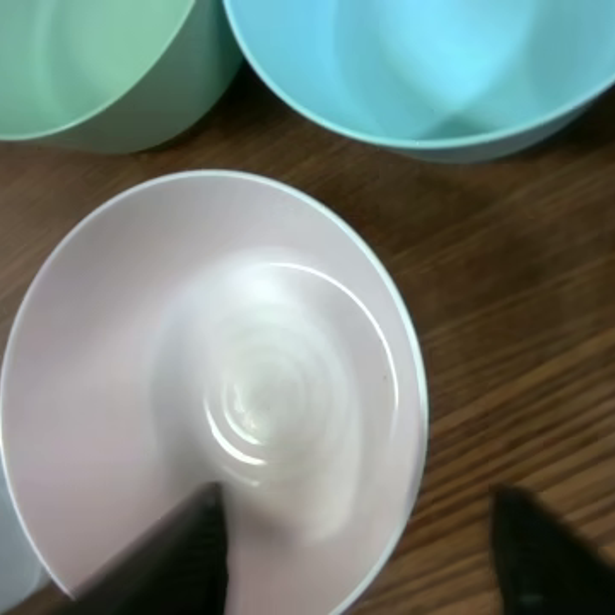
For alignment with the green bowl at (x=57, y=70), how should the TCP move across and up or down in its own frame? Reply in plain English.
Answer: Shift 12.2cm left and 6.6cm up.
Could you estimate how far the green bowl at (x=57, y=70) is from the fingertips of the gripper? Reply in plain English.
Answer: Roughly 20.8cm.
